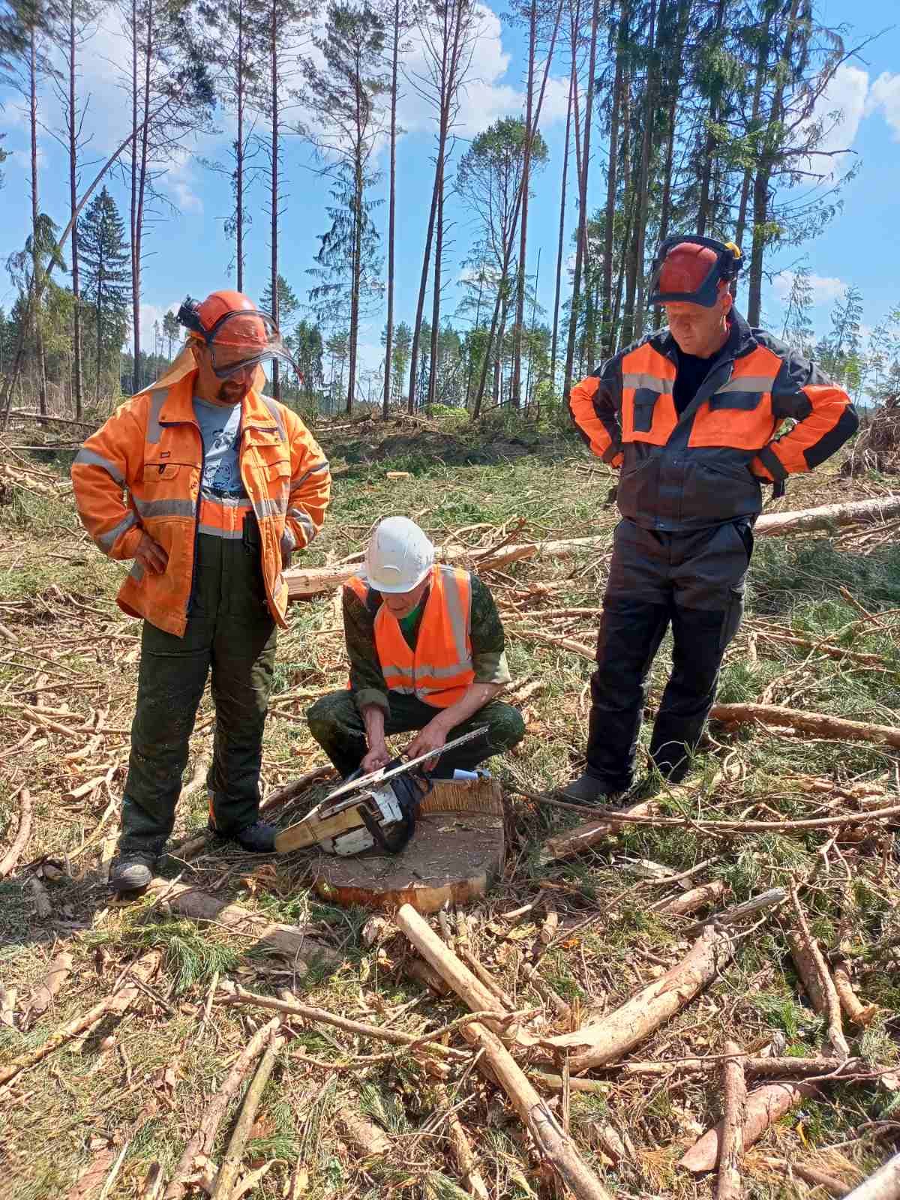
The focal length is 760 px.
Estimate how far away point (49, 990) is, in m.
2.428
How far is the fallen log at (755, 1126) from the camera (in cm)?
196.6
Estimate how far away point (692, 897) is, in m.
2.732
